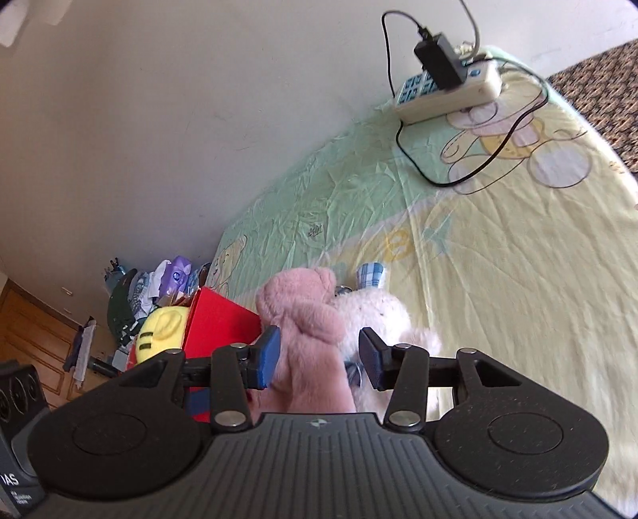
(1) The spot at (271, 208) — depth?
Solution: The camera is 620 millimetres from the spot at (271, 208).
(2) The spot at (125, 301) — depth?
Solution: The camera is 818 millimetres from the spot at (125, 301).
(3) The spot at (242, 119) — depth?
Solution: The camera is 551 millimetres from the spot at (242, 119).
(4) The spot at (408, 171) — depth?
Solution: The camera is 353 millimetres from the spot at (408, 171).
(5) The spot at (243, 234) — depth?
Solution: The camera is 670 millimetres from the spot at (243, 234).
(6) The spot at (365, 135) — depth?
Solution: The camera is 483 millimetres from the spot at (365, 135).
